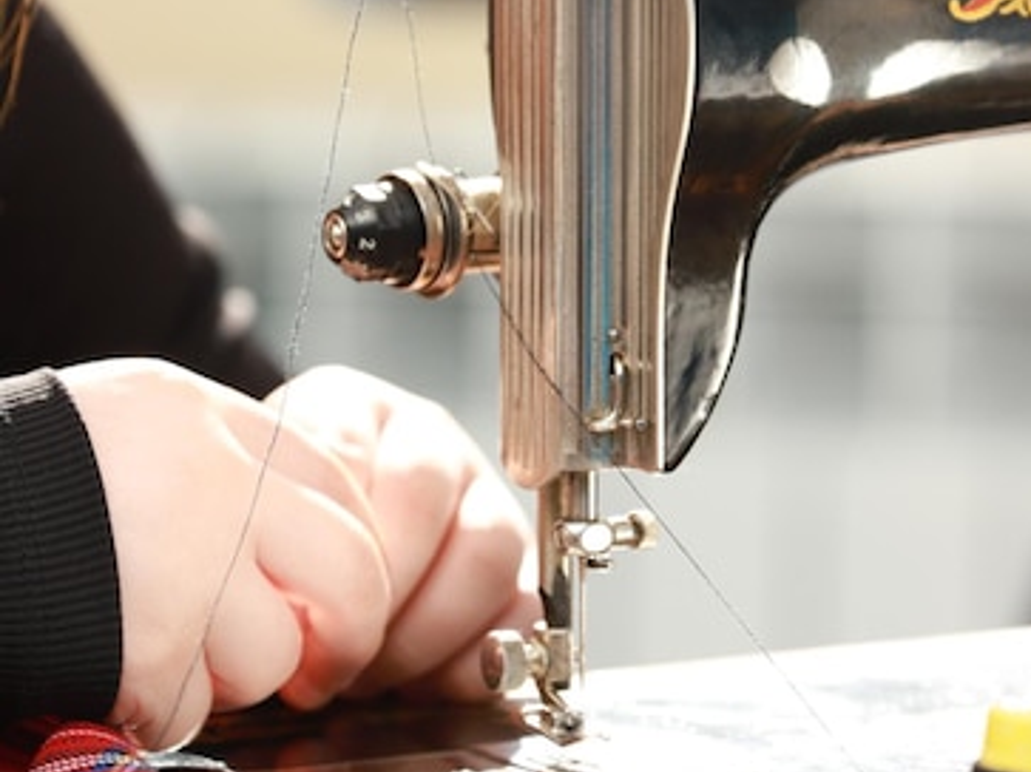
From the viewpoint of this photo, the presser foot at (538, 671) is 92.4cm away.
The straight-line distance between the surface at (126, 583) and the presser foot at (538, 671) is 8.8cm.
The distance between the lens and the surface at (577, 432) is 91.6cm.
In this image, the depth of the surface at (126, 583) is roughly 88.4cm.
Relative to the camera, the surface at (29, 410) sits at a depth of 89.3cm.
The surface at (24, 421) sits 89.0cm from the camera.
